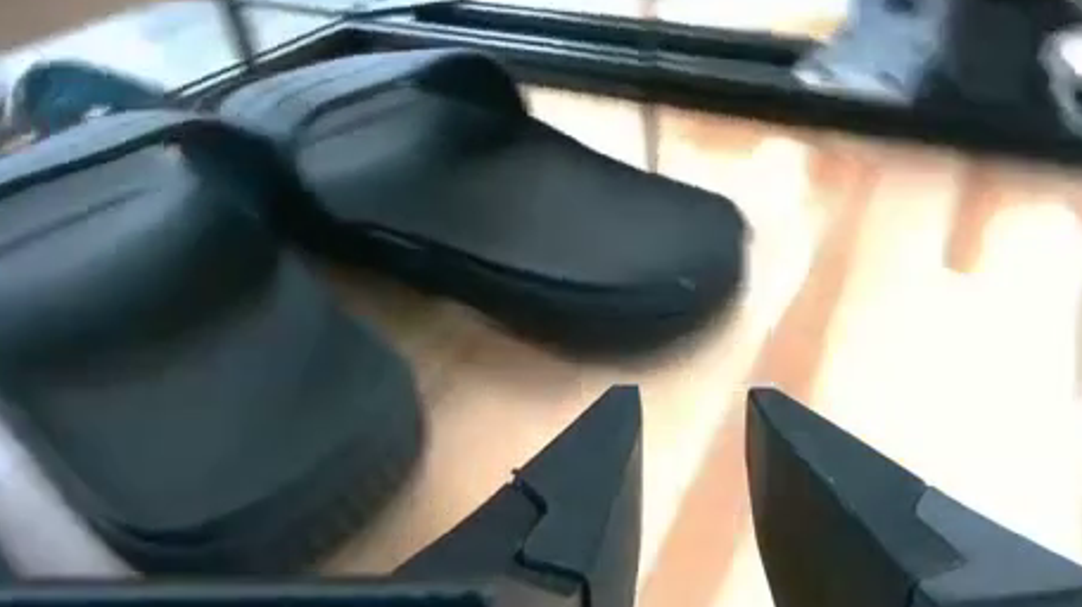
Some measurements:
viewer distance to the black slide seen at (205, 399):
20.4 cm
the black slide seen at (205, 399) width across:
9.4 cm
